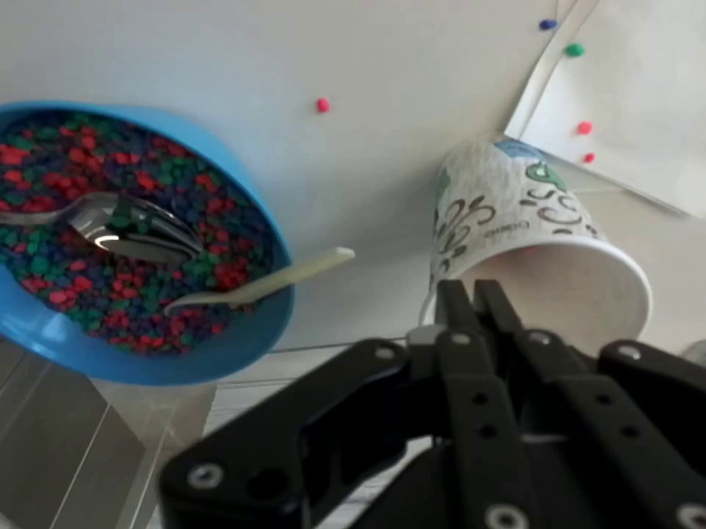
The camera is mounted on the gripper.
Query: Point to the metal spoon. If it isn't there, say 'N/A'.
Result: <136, 228>
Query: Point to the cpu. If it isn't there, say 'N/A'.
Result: N/A
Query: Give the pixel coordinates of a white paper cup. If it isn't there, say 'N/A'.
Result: <512, 199>
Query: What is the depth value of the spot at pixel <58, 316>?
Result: 31.0 cm
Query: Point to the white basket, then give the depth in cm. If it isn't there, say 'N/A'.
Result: N/A
